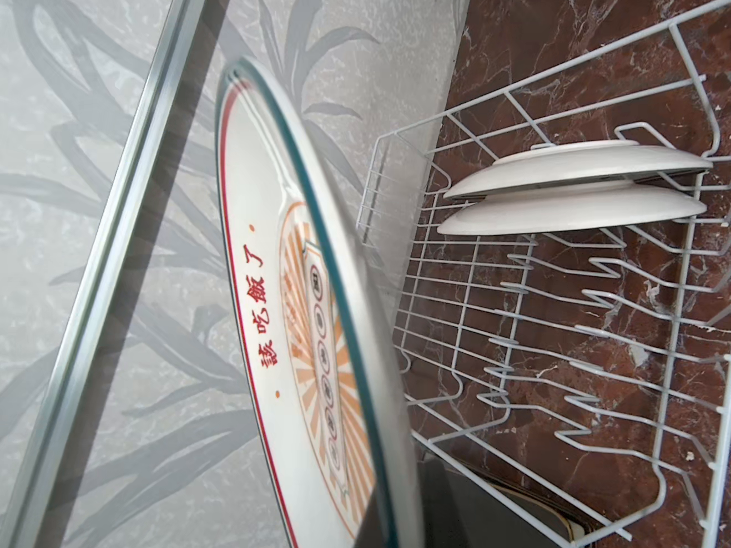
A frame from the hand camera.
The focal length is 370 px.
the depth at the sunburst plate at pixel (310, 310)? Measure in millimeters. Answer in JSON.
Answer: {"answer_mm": 167}
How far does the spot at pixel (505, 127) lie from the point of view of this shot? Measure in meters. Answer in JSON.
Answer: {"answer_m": 0.499}
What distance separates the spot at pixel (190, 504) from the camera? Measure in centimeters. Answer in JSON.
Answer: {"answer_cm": 54.0}
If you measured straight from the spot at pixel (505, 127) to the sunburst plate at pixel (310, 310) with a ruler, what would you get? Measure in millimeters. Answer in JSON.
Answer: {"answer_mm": 449}
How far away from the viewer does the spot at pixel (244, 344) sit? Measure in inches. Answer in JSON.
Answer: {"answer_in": 9.4}
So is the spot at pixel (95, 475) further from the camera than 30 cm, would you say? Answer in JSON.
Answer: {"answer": true}
